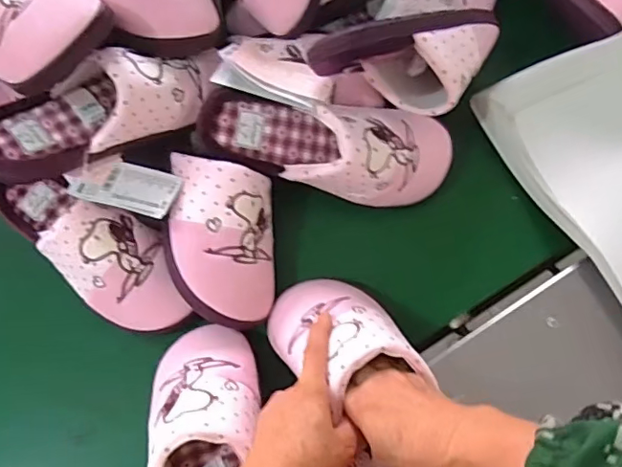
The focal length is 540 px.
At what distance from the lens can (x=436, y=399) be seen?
0.379m

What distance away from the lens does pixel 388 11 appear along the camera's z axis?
1.906ft

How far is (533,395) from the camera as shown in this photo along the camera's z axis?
473 millimetres

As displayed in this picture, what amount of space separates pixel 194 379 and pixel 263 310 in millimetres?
89

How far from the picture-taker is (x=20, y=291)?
1.883ft

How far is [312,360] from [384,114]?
0.781ft

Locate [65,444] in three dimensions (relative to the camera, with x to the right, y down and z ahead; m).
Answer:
(-0.234, 0.202, 0.528)

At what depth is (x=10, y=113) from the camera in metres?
0.475

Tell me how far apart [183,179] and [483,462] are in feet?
1.110

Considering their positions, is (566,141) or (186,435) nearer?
(186,435)

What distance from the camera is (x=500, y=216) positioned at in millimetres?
560

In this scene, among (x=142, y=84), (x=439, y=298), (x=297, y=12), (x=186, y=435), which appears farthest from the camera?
(x=439, y=298)

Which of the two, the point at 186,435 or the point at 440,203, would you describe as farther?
the point at 440,203

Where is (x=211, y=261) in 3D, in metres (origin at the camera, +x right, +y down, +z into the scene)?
(-0.087, 0.025, 0.479)

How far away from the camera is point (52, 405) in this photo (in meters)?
0.540

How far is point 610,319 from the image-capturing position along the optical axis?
48.7 centimetres

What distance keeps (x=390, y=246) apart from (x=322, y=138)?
138 mm

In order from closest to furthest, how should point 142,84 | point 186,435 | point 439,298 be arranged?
point 186,435 < point 142,84 < point 439,298

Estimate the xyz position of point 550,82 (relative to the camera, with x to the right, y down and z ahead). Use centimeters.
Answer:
(24.0, -15.1, 53.7)

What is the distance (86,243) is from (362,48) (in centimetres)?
29.3

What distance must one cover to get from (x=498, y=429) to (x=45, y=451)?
1.385ft

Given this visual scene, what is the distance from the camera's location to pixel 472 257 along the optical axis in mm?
562

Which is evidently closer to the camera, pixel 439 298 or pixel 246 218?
pixel 246 218
